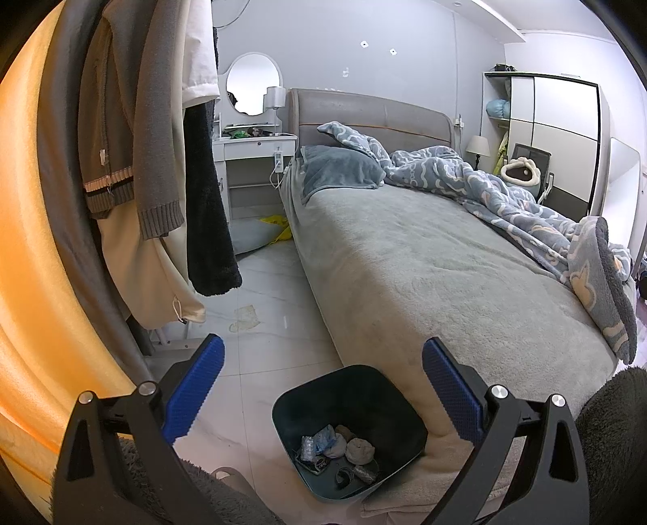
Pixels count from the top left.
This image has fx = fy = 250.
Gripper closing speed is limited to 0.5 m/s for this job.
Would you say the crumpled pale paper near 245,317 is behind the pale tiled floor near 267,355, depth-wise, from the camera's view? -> yes
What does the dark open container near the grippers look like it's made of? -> It looks like it is made of plastic.
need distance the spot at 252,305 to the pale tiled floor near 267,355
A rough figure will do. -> The pale tiled floor near 267,355 lies at a distance from the spot at 252,305 of about 11 inches.
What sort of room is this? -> It looks like a bedroom with pale walls.
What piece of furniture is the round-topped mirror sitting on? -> A white dressing table
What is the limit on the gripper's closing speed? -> 0.5 m/s
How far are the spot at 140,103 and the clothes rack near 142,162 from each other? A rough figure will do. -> distance from the spot at 140,103 to the clothes rack near 142,162 is roughly 4 inches
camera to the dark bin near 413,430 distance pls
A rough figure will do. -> In this image, the depth of the dark bin near 413,430 is roughly 13 inches.
